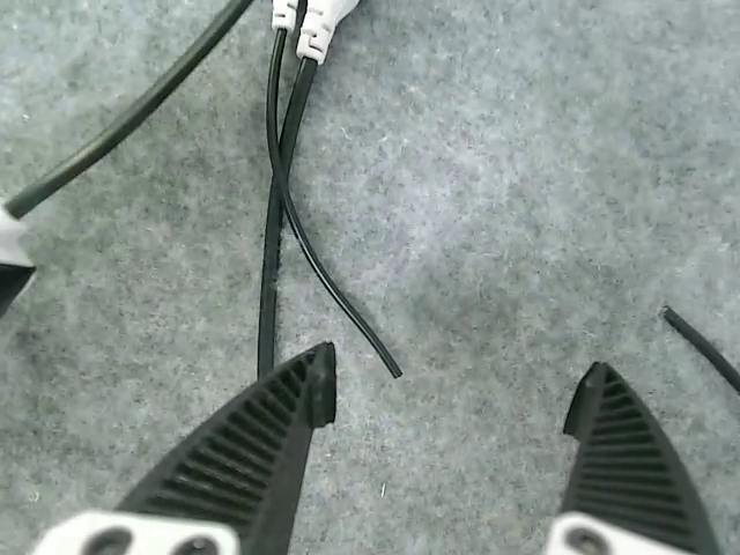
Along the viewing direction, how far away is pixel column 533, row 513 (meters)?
about 0.189 meters
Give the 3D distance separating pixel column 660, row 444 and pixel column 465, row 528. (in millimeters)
about 116 millimeters
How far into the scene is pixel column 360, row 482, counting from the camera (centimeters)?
about 18.5 centimeters
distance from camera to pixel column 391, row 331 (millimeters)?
about 187 millimeters
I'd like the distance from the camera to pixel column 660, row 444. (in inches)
about 3.5 inches
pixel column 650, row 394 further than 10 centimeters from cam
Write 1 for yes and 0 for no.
1
